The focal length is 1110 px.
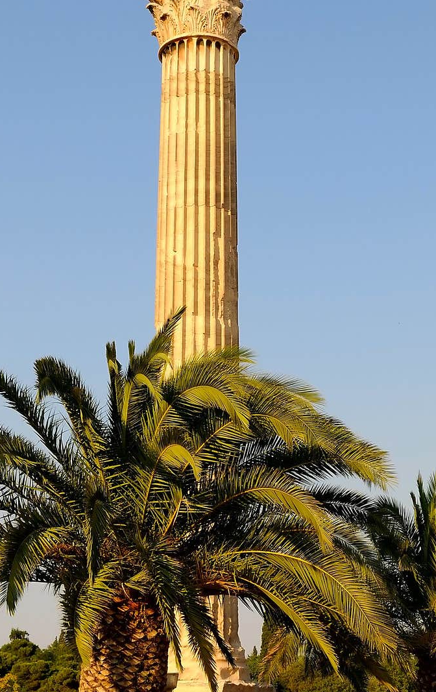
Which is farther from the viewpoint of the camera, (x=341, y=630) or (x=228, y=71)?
(x=228, y=71)

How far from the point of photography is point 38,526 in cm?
1329

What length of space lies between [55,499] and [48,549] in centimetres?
88

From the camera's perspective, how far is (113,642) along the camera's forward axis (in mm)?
13356

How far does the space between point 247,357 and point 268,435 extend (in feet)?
3.46

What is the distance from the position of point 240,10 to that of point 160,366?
10.4 meters

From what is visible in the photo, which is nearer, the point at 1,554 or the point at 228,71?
the point at 1,554

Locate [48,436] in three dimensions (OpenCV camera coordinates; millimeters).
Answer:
(-2156, 1155, 14118)

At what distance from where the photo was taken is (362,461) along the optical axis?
45.3ft

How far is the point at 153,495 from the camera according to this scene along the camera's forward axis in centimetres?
1360

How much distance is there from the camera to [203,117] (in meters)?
21.4

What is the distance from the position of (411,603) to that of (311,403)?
5721 millimetres

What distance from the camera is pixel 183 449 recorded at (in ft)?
41.8

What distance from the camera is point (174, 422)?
13.6 m

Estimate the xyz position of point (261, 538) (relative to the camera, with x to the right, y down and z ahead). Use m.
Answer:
(0.54, 2.37, 13.69)

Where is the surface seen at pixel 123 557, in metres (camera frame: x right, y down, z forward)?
(-1.14, 2.56, 13.42)

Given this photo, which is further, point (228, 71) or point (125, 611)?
point (228, 71)

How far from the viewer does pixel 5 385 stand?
14083 mm

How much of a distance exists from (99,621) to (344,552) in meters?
3.31

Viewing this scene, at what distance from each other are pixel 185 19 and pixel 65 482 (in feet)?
37.2

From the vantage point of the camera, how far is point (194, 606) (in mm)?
12883
